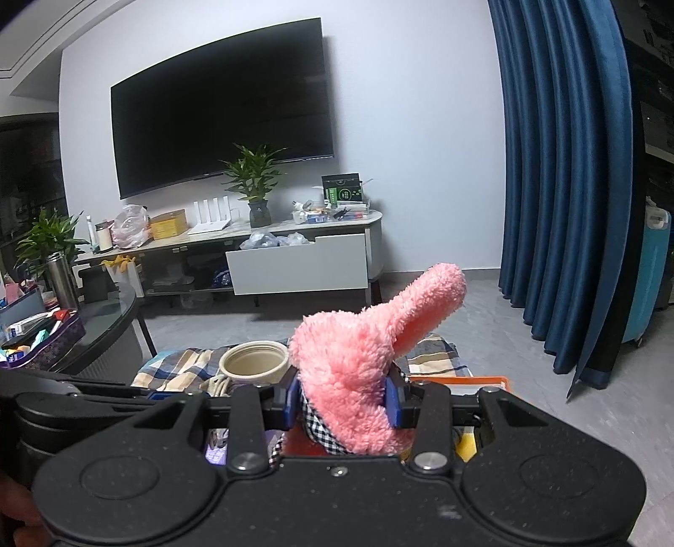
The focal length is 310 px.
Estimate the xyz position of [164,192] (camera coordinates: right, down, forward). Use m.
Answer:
(-1.109, -0.653, 1.677)

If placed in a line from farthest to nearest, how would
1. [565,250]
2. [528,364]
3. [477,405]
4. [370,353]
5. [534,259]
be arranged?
[534,259] > [528,364] > [565,250] > [370,353] > [477,405]

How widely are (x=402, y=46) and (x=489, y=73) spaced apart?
0.49m

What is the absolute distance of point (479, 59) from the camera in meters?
1.21

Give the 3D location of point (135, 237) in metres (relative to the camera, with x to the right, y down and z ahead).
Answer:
(-1.144, -0.329, 1.463)

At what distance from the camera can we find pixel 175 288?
1.57 meters

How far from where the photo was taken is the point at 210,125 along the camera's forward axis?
1434 millimetres

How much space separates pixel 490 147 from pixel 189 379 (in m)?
1.72

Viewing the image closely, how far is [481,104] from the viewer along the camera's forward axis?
4.352 ft

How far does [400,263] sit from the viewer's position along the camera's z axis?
5.895 feet

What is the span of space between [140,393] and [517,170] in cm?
160.3

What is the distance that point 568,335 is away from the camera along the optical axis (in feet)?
2.86

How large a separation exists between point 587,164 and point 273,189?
1.50 m

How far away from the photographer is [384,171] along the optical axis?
61.69 inches

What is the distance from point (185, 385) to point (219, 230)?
1254 millimetres

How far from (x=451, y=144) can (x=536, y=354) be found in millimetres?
1132

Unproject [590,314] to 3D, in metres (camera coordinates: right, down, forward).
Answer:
(0.851, 0.062, 0.809)

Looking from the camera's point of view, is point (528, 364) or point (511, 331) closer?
point (528, 364)

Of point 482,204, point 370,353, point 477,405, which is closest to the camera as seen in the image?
point 477,405

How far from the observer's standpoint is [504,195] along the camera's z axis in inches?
60.20

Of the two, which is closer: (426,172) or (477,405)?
(477,405)

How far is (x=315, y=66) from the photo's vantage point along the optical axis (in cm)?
128.5
